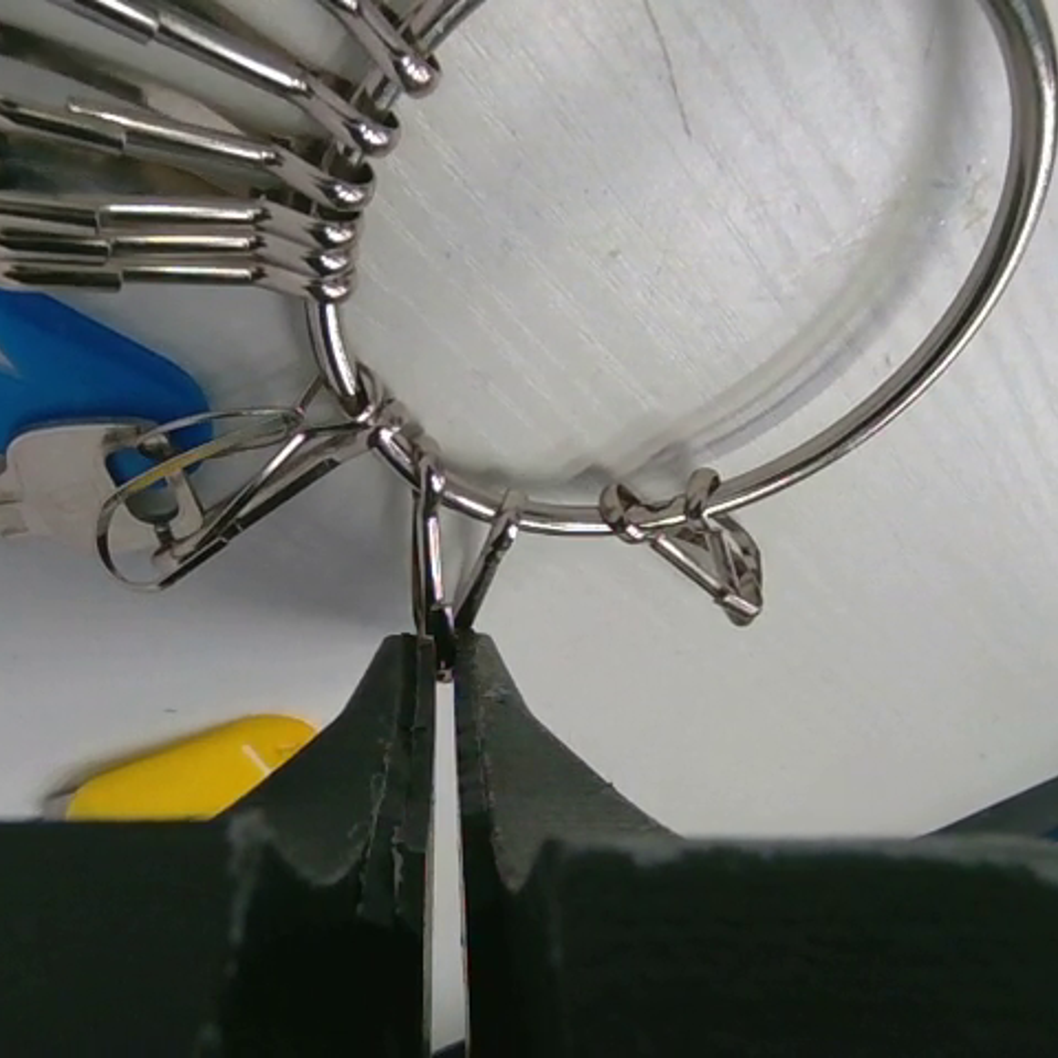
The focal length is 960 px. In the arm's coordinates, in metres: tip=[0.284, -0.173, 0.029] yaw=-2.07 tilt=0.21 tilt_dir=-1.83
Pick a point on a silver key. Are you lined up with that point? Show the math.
Silver key: at (38, 501)
Spot straight below the gripper: (438, 612)
Offset right in the image: about -0.051 m
Offset up in the image: about 0.036 m
Image right, in the arm's axes = (cos(yaw), sin(yaw)) = (cos(-2.07), sin(-2.07)) = (-0.479, -0.878)
Image up, in the arm's axes = (-sin(yaw), cos(yaw)) = (0.878, -0.479)
Move = offset right * image right + offset up * image up = -0.051 * (-0.479, -0.878) + 0.036 * (0.878, -0.479) = (0.056, 0.028) m
Goal = tip + move = (0.284, -0.173) + (0.056, 0.028) = (0.340, -0.145) m
Distance to move = sqrt(0.056^2 + 0.028^2) = 0.063 m
Lined up (within 0.02 m)? 0.063 >= 0.02, so no
